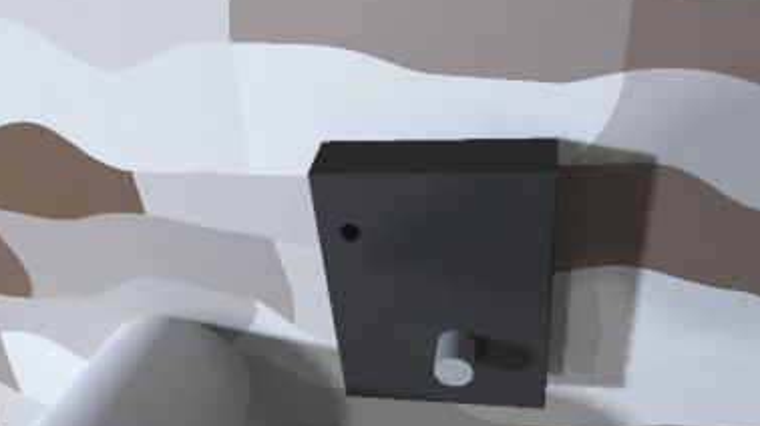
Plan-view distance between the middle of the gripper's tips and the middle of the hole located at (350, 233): 1.3 centimeters
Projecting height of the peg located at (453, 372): 1.2 centimeters
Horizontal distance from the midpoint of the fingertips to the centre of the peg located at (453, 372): 3.8 centimeters
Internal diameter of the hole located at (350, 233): 0.6 centimeters
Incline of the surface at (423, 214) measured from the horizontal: 0 deg
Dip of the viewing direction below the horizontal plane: 55 deg
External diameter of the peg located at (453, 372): 1.1 centimeters
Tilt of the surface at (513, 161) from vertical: 0 deg
